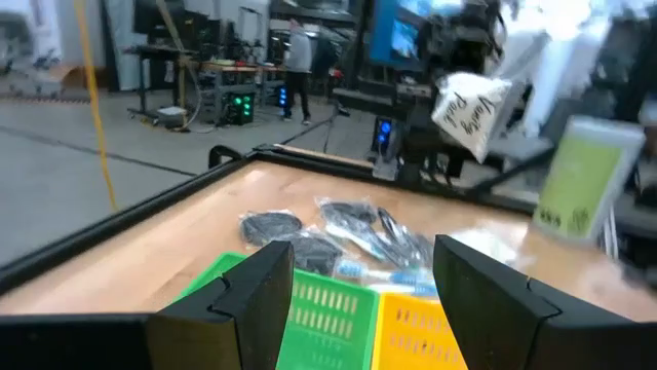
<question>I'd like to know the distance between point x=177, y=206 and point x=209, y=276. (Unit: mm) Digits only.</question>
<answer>268</answer>
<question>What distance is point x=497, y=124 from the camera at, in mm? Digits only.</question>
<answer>359</answer>
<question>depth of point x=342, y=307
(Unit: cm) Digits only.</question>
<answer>30.3</answer>
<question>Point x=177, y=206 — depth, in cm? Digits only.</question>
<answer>52.0</answer>
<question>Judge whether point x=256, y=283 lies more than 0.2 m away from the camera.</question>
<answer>No.</answer>
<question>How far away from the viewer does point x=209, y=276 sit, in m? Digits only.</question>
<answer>0.293</answer>
